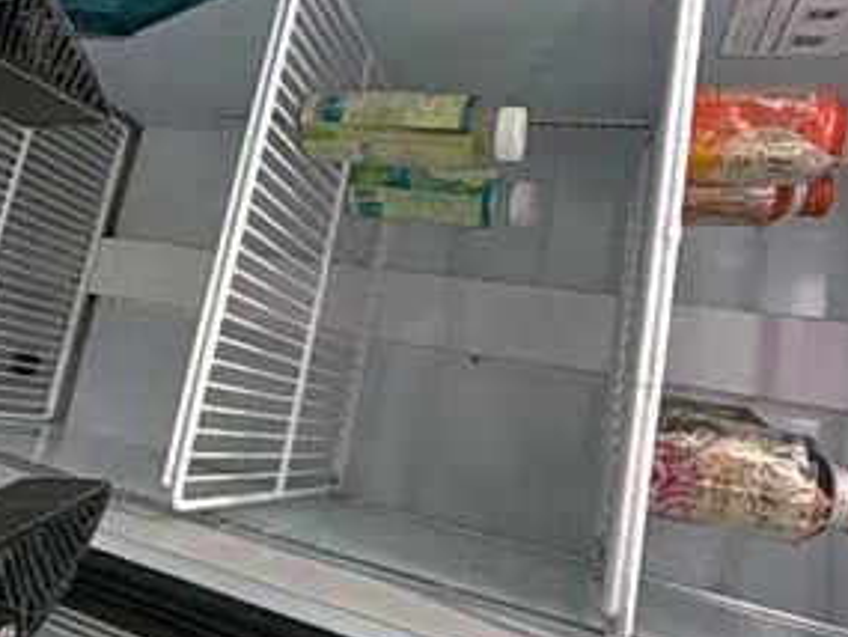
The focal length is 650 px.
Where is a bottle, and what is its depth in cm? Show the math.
Pixel: (364, 126)
Edge pixels: (301, 125), (524, 133)
Apparent size = √((524 - 301)² + (133 - 125)²) = 223 px
True size ≈ 17.5 cm
Depth = focal length · true size / apparent size = 650 · 17.5 / 223 = 51.0 cm
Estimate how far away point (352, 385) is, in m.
0.763
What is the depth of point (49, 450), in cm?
64.5
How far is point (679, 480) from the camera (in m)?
0.382
